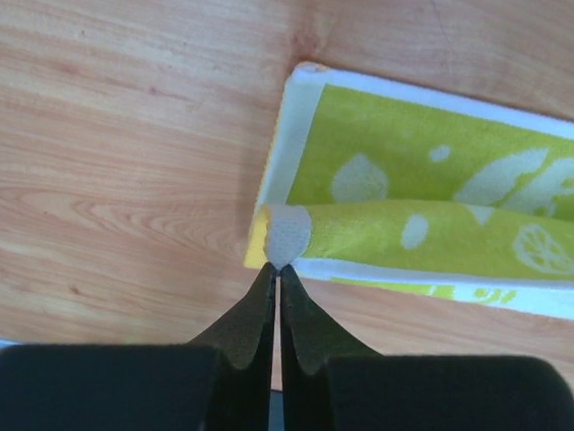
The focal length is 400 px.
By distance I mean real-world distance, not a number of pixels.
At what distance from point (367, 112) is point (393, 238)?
5.7cm

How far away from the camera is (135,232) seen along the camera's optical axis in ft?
0.766

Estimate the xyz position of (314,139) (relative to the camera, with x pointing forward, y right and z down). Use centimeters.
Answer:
(18.7, 1.3, -3.6)

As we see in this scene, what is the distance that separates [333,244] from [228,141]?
0.074 m

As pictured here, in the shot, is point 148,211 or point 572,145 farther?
point 148,211

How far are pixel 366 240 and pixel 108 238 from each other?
0.158 metres

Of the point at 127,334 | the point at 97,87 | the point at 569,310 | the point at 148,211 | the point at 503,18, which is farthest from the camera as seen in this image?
the point at 127,334

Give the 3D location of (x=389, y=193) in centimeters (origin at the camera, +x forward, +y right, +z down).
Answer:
(20.5, 5.3, -1.1)

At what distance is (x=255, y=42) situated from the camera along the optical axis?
16.2 centimetres

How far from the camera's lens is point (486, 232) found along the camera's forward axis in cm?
18.5

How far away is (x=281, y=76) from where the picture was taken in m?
0.171

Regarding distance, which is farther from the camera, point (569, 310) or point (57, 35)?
point (569, 310)

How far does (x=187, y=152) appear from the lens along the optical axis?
19.7 centimetres

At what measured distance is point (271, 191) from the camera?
0.678 ft

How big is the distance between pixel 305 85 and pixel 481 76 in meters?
0.074

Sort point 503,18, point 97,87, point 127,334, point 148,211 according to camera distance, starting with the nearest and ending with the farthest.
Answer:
point 503,18
point 97,87
point 148,211
point 127,334

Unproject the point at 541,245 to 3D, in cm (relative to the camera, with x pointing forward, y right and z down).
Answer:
(18.8, 12.1, 1.4)

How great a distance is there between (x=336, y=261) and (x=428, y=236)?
0.045m

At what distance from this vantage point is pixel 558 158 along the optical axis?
0.617 ft

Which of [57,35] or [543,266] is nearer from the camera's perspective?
[57,35]

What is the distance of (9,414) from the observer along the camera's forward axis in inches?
1.15

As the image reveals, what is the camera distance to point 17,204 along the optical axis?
0.733 ft

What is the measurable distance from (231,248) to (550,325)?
0.227 metres
